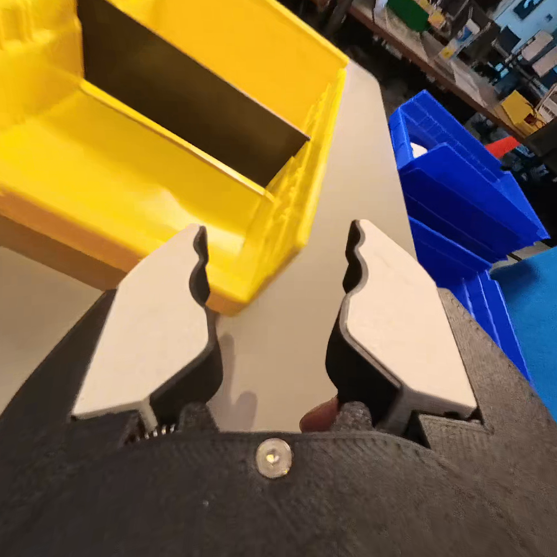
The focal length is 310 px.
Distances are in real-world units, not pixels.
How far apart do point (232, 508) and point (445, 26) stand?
2471 millimetres

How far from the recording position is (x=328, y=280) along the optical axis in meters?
0.304

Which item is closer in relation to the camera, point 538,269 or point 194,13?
point 194,13

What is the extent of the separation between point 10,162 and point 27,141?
21mm

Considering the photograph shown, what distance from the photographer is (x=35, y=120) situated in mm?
215

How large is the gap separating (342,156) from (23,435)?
0.435 metres

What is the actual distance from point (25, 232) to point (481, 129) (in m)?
5.157

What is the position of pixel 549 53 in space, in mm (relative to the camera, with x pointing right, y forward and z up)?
(3435, 3572, 2851)

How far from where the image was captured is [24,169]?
0.653 feet

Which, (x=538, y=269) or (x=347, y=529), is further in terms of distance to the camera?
(x=538, y=269)

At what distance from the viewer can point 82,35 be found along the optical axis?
214 mm

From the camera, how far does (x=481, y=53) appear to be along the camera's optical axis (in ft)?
9.803

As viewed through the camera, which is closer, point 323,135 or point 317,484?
point 317,484

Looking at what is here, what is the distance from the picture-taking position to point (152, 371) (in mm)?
70

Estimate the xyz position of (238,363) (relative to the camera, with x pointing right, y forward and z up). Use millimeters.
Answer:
(-28, 225, -58)

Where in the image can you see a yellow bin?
(271, 100)

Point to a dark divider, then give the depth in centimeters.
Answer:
(172,92), 23.6 centimeters

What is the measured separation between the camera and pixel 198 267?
100 mm

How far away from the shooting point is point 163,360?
73 millimetres
